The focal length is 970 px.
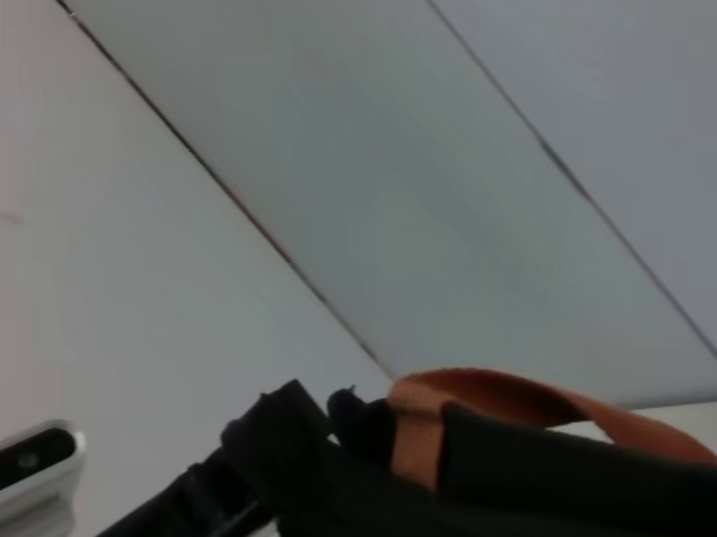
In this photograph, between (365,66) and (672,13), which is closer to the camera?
(672,13)

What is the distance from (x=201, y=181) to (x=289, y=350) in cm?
18.7

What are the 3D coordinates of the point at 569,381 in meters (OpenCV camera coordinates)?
(0.166, 0.089, 0.771)

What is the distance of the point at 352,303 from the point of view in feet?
3.080

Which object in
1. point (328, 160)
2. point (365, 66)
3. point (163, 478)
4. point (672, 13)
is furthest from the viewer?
point (163, 478)

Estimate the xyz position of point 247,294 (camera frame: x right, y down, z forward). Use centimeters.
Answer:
(-10.7, 2.5, 95.4)

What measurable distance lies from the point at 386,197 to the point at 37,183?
13.16 inches

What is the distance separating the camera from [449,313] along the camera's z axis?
825 mm

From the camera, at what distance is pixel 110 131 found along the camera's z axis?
93.0 centimetres

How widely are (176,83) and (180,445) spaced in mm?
330

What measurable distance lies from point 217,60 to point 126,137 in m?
0.165

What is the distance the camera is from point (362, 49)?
67.2 cm

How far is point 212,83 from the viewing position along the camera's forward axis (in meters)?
0.844

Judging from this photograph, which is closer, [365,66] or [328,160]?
[365,66]

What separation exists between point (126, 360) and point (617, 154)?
51.2cm

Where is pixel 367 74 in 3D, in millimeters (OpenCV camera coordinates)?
(6, -137, 687)

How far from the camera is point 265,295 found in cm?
96.1

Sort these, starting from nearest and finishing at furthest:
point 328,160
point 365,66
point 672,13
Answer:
1. point 672,13
2. point 365,66
3. point 328,160

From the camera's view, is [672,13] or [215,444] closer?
[672,13]

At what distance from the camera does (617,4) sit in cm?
50.0

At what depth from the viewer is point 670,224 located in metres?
0.580

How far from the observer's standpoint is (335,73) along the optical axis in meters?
0.713

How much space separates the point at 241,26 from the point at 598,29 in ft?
1.079
